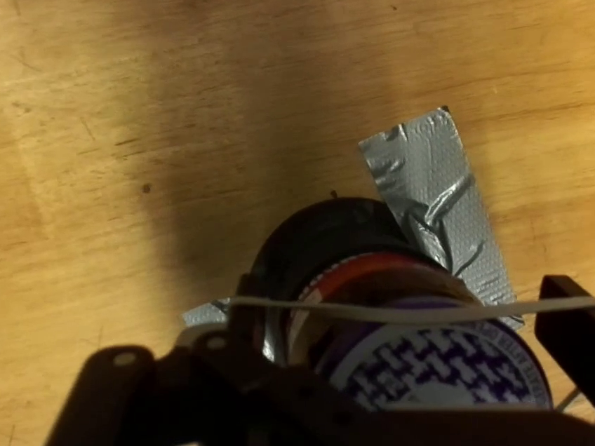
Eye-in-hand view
How far from the camera would you say the elastic at 416,316 is (centimeters)? A rough figure will do. Format: JSON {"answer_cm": 15}
How far from the camera would you say the table at 31,104 is (centimeters)? A rough figure will do. Format: JSON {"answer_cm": 25}
How far from the camera would you say the surface at 342,328 is (centimeters)? A rough figure will do. Format: JSON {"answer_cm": 15}
How far from the camera would you say the cup at 374,282 is (centimeters)? A rough figure will do. Format: JSON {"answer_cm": 17}
How far from the camera would you say the surface at 132,142 is (centimeters)? A rough figure will do. Format: JSON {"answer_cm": 25}
How far from the camera would you say the surface at 69,260 is (centimeters)? A rough figure will do. Format: JSON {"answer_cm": 26}
depth of the surface at 262,257
(Unit: centimeters) A rough figure will do. Format: JSON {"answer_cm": 26}
